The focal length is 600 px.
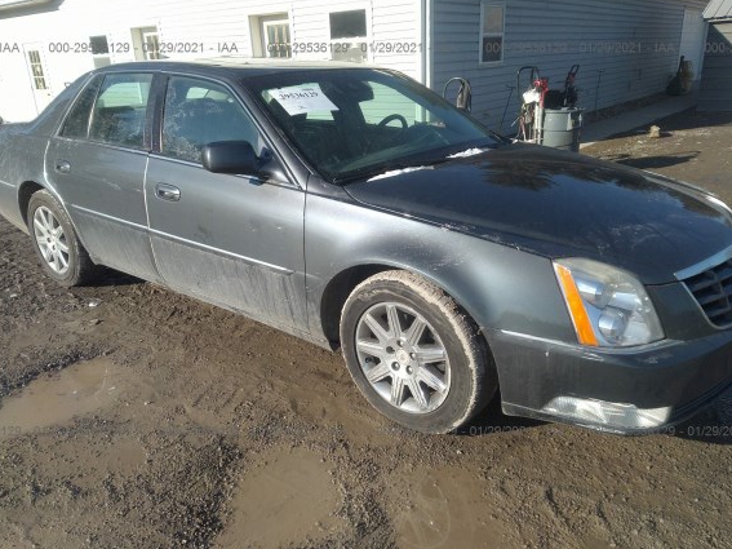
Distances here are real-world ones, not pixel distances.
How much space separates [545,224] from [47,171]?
3.60 m

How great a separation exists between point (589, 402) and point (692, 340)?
1.46ft

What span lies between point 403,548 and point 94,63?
14.7 meters

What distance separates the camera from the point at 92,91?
417 cm

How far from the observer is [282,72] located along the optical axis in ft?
11.2

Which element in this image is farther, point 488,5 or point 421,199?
point 488,5

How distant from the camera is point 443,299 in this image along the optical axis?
251cm

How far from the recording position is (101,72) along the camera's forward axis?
13.7ft

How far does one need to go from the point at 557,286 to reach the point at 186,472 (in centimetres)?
173

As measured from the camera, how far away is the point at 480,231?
96.2 inches

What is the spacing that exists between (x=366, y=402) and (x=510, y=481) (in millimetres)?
867

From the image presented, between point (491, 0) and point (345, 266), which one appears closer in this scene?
point (345, 266)

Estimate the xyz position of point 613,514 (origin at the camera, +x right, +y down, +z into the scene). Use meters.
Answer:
(0.94, 0.91, 2.30)

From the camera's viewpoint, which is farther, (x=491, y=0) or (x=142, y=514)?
(x=491, y=0)

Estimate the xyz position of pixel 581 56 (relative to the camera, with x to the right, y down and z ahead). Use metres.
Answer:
(4.85, -4.91, 13.56)

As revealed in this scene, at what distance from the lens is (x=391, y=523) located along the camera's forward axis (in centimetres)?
229

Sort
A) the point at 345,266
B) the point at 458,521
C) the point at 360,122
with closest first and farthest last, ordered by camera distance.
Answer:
the point at 458,521 → the point at 345,266 → the point at 360,122

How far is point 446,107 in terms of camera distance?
394 centimetres

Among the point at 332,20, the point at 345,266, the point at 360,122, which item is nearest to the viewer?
the point at 345,266

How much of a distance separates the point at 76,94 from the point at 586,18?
40.6ft

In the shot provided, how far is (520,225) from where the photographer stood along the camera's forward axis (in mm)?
2463

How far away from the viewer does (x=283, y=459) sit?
8.82 feet

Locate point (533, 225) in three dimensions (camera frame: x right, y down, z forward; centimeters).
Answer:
(69, -20, 246)
